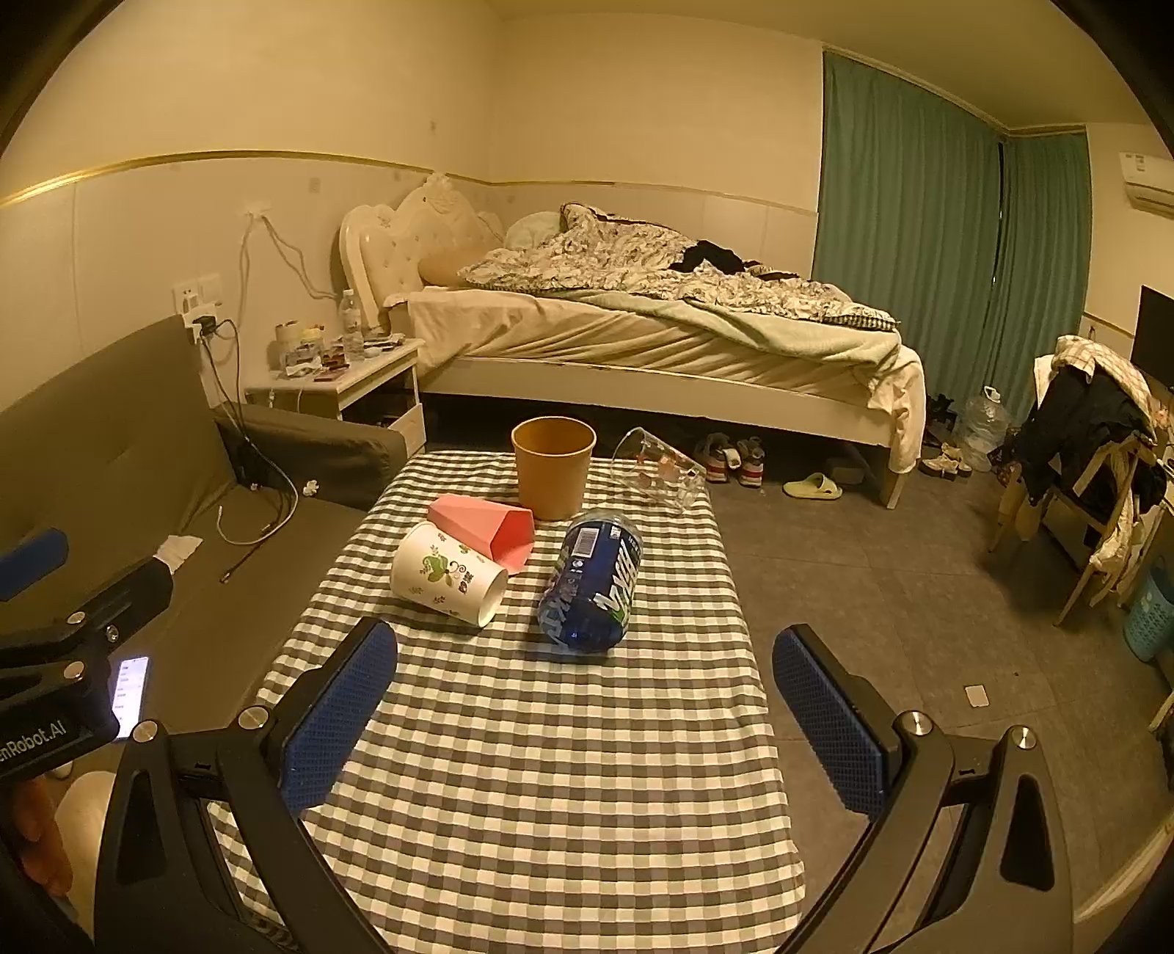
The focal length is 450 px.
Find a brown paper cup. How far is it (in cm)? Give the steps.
Location: (552, 492)
Edges: (553, 416), (553, 519)
Size in the image = 519 - 416 = 103 px
Real size ≈ 11.7 cm
Distance from the camera = focal length · real size / size in the image = 450 · 11.7 / 103 = 51.1 cm
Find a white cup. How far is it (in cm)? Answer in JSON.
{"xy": [438, 571], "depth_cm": 33.7}
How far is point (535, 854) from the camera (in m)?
0.21
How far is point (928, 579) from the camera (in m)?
1.14
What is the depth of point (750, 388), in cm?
136.4
